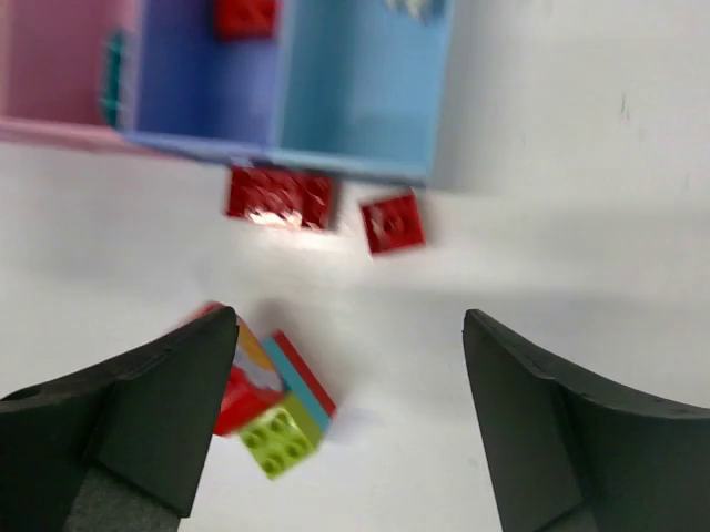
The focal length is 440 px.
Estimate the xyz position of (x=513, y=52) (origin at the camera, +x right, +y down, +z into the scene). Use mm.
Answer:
(86, -122, 250)

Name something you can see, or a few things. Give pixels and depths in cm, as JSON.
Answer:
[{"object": "red brick", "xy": [246, 17], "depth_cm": 24.9}, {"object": "periwinkle bin", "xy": [188, 79], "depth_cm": 24.6}, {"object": "light blue bin", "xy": [362, 89], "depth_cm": 26.1}]

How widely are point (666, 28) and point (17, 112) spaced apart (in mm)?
355

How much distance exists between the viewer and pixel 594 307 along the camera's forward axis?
253mm

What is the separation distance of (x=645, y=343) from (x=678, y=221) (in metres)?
0.07

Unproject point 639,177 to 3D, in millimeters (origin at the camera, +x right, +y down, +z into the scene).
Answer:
(156, -48, 245)

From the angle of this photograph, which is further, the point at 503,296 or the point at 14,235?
the point at 14,235

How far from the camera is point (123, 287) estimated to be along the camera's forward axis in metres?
0.29

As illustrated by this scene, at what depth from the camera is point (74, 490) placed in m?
0.07

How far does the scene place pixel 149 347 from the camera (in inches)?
4.14

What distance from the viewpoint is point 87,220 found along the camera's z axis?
0.29 meters

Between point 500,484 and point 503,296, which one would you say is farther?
point 503,296

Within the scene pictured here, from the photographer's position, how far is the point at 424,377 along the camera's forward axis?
10.58 inches

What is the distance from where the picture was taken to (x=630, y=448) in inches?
2.17

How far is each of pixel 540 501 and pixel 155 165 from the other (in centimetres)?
28.5

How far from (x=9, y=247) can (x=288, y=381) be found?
228 millimetres

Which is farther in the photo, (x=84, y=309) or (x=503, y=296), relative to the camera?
(x=84, y=309)

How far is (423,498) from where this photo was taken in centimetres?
27.4
